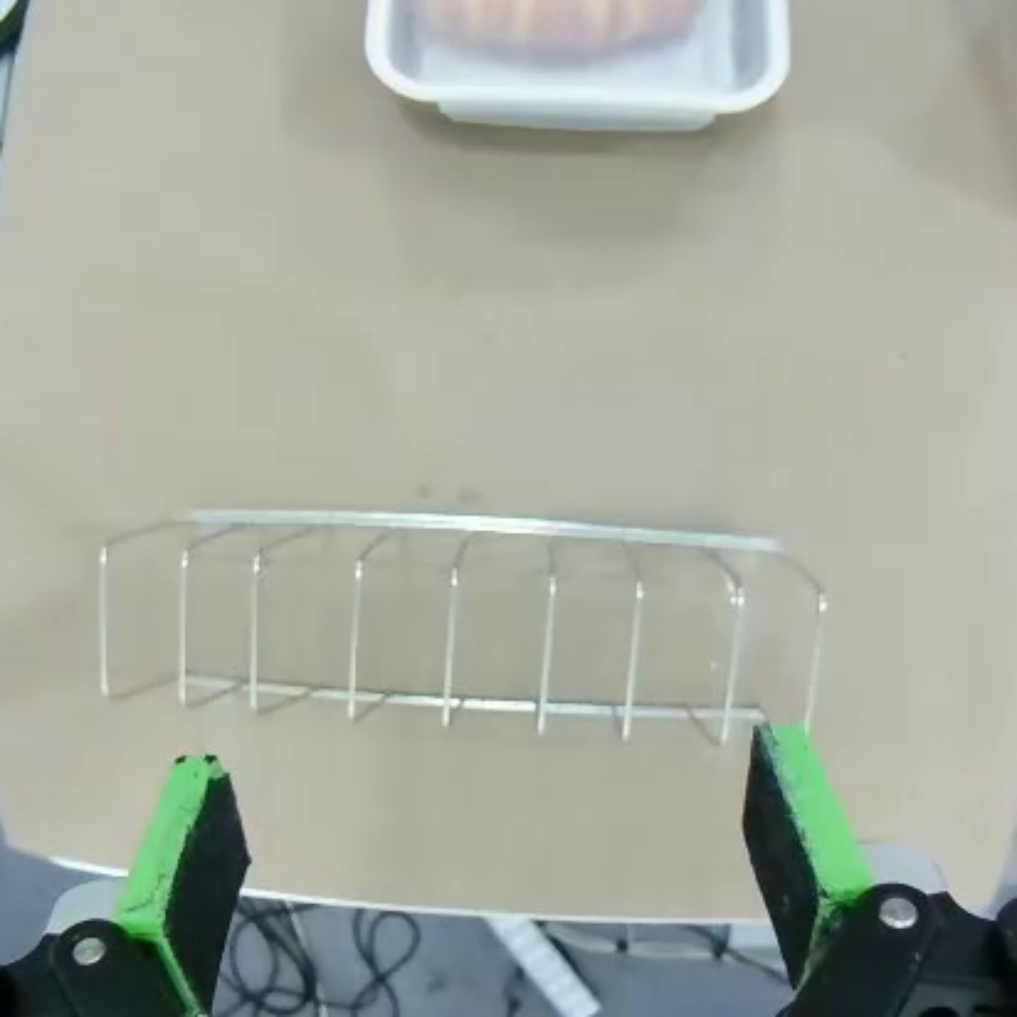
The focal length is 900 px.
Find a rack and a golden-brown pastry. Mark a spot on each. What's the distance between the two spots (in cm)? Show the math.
Rack: at (356, 610), depth ≈ 44.7 cm
Golden-brown pastry: at (549, 6), depth ≈ 38.1 cm
Difference across the image ≈ 31.2 cm
Depth difference = 44.7 - 38.1 = 6.6 cm
Distance = sqrt(difference across the image^2 + depth difference^2) = sqrt(31.2^2 + 6.6^2) = 31.9 cm
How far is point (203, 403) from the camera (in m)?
0.444
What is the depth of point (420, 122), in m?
0.427
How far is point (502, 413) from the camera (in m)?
0.438
